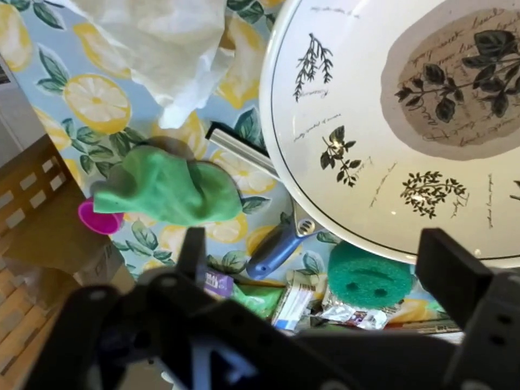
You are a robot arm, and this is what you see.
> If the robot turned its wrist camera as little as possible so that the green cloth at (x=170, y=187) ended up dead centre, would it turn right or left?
left
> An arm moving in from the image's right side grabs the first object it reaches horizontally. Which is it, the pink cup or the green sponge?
the green sponge
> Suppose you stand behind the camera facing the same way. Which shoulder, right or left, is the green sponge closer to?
right
